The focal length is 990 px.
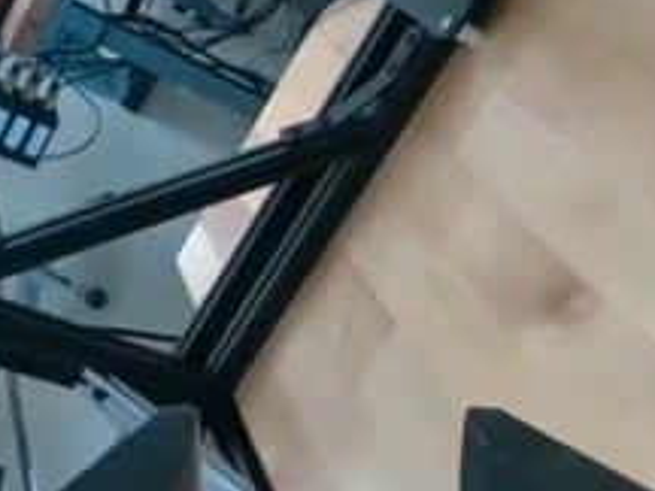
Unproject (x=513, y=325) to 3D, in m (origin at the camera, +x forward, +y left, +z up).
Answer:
(0.500, -0.092, -0.041)

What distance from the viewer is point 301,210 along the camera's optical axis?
68.6 cm

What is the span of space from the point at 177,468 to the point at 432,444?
443mm

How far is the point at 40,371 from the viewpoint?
0.636 meters

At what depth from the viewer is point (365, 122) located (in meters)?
0.630

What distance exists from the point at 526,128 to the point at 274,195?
0.213 m

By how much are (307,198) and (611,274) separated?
265 mm

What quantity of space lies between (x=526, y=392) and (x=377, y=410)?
0.363ft

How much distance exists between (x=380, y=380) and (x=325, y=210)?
135 mm

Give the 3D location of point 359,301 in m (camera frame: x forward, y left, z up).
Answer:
(0.613, -0.018, -0.035)

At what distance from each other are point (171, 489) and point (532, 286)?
1.420 ft

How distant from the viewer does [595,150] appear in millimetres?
496

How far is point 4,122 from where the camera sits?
76.18 inches

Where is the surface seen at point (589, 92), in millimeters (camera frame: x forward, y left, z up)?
(514, -132, 77)

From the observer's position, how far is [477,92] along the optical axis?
0.588 meters

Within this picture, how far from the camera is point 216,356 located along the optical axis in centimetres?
70.0

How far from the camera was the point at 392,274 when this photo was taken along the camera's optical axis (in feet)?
1.954

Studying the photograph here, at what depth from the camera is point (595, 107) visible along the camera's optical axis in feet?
1.660
